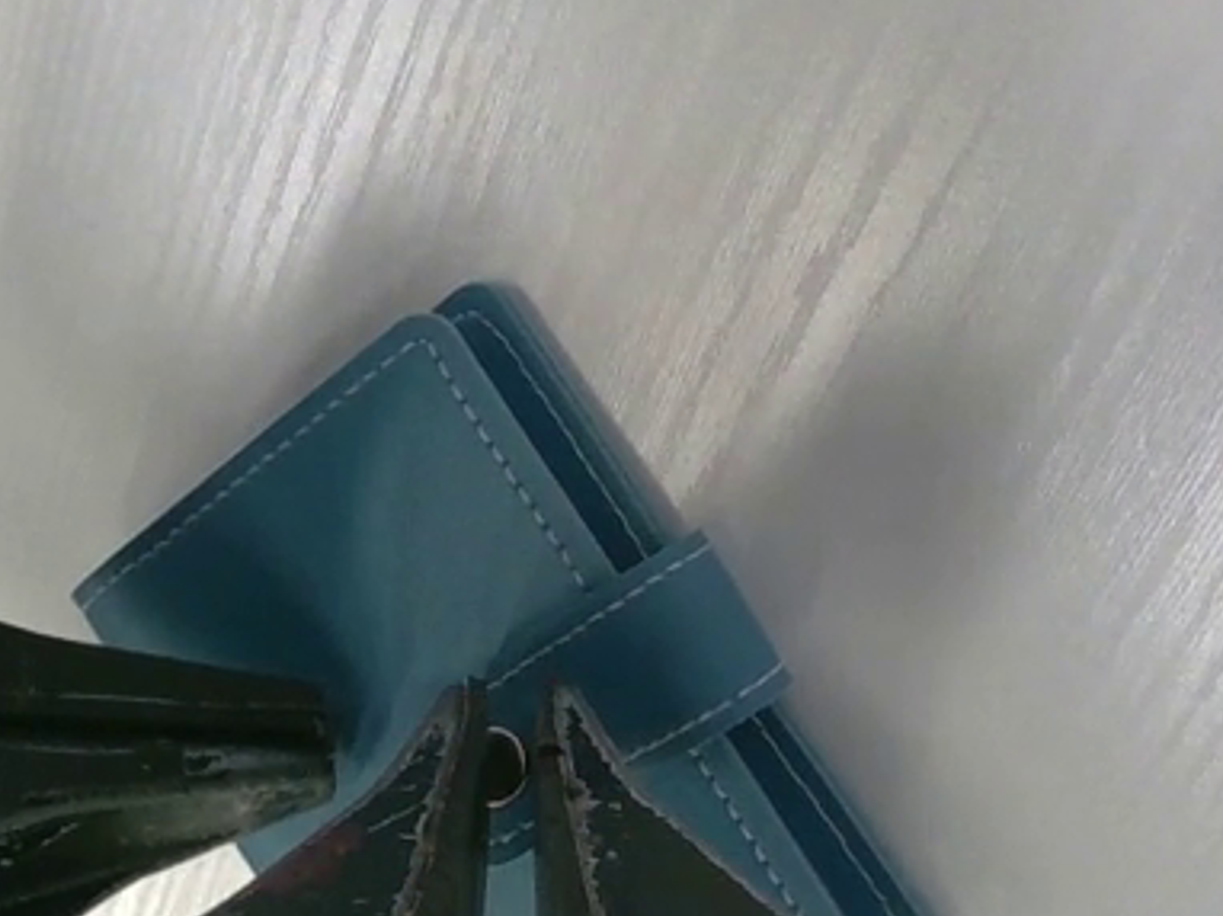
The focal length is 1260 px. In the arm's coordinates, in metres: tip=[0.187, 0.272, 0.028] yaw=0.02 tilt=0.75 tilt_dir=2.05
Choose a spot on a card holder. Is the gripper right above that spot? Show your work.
Card holder: pixel (440, 523)
Going straight down, the gripper lands at: (570, 666)
Gap right in the image ≈ -0.013 m
Gap up in the image ≈ 0.020 m
Image right, in the arm's axes = (cos(yaw), sin(yaw)) = (cos(0.02), sin(0.02)) = (1.000, 0.020)
Image up, in the arm's axes = (-sin(yaw), cos(yaw)) = (-0.020, 1.000)
Move = gap right × image right + gap up × image up = -0.013 × (1.000, 0.020) + 0.020 × (-0.020, 1.000) = (-0.013, 0.020) m
New position = tip + move = (0.187, 0.272) + (-0.013, 0.020) = (0.174, 0.292) m
Distance to move = √((-0.013)² + 0.020²) = 0.024 m
Lined up (within 0.02 m)? 0.024 ≥ 0.02, so no
